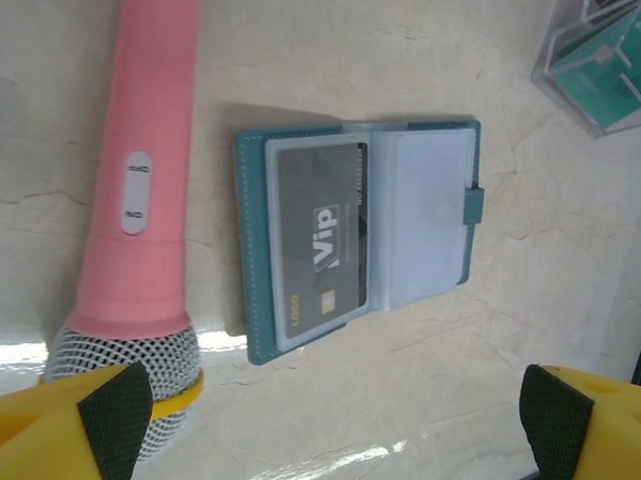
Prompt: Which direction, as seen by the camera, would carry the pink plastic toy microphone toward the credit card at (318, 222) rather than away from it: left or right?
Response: right

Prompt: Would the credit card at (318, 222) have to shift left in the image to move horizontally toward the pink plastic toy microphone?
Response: yes

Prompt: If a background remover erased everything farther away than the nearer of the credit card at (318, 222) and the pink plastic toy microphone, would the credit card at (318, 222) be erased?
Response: yes

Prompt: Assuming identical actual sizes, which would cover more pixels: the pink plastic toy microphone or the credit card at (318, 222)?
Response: the pink plastic toy microphone

